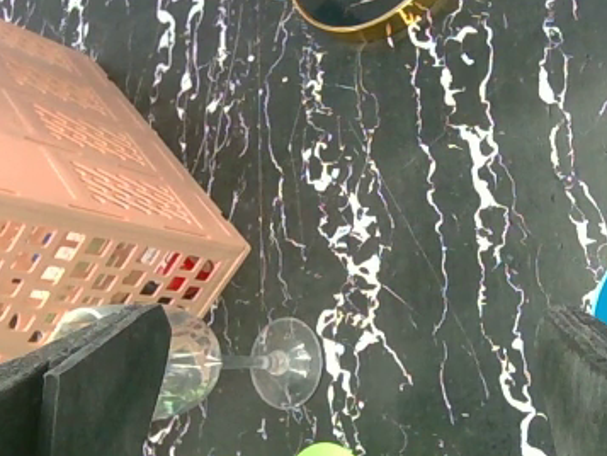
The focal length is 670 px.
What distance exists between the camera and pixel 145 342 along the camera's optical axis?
0.471 feet

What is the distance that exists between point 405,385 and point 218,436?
17.6 cm

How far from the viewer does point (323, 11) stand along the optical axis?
1.731 feet

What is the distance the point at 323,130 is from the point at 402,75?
7.7 cm

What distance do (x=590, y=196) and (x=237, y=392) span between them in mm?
308

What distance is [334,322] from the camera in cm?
49.1

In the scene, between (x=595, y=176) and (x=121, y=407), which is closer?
(x=121, y=407)

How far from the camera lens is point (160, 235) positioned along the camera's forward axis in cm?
48.9

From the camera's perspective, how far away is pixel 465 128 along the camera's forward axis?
45.2cm

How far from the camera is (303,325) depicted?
50.6 cm

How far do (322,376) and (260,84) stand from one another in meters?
0.254

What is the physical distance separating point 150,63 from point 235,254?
24.4 centimetres

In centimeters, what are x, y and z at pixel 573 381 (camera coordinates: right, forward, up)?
(5.0, 11.9, -2.9)

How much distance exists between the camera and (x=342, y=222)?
50.3 centimetres

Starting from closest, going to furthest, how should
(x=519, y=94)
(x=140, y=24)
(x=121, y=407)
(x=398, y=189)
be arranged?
(x=121, y=407)
(x=519, y=94)
(x=398, y=189)
(x=140, y=24)

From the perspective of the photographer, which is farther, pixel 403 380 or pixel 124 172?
pixel 124 172

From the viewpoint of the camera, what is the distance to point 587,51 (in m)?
0.408

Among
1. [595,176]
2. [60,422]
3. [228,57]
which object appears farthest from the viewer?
[228,57]

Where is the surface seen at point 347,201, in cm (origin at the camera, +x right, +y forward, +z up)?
(3.4, 50.3, 2.0)

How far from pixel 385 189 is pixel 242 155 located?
0.150 m

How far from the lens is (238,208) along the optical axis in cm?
57.1

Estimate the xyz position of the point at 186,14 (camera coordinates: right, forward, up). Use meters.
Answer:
(-0.111, 0.662, 0.204)
